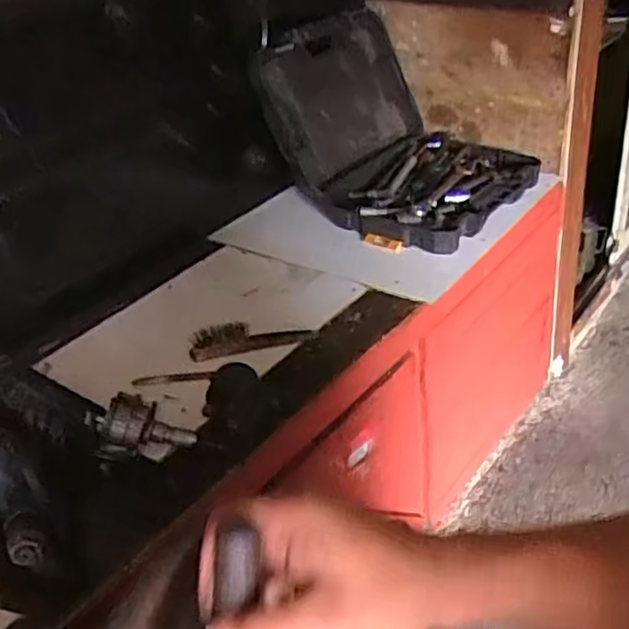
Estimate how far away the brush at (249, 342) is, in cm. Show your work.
Opposite edges: (188, 352), (311, 329)
True size across the view ≈ 20.9 cm
Size in pixels = √((311 - 188)² + (352 - 329)²) = 125 px
Focal length ≈ 690 px
Distance from the camera = focal length · true size / size in pixels = 690 · 20.9 / 125 = 115.4 cm
